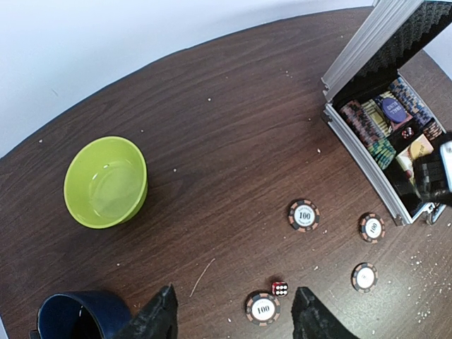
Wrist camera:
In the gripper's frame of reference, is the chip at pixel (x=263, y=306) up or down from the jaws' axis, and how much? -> 15.0cm down
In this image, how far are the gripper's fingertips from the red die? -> about 18.6cm
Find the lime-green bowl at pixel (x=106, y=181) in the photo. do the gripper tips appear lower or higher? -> lower
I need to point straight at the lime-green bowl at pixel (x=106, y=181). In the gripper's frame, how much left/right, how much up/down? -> 17.1cm left and 3.8cm down
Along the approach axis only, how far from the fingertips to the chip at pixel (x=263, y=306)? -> about 9.8cm
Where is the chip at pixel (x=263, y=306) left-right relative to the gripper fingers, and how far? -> 3.3cm right
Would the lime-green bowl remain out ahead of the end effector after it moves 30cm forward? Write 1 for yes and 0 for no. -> 0
